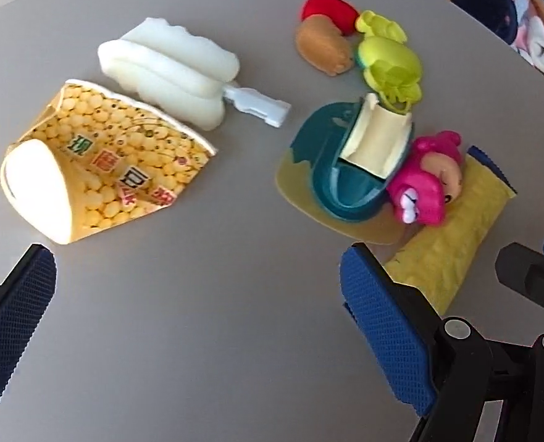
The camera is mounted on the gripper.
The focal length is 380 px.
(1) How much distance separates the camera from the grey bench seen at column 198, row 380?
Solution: Roughly 15.7 cm.
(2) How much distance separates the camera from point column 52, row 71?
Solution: Roughly 21.0 cm.
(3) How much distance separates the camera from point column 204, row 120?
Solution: Roughly 20.5 cm.
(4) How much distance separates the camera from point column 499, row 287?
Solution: Roughly 20.8 cm.
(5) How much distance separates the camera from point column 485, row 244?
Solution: Roughly 21.9 cm.
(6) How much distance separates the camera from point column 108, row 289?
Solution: Roughly 16.4 cm.
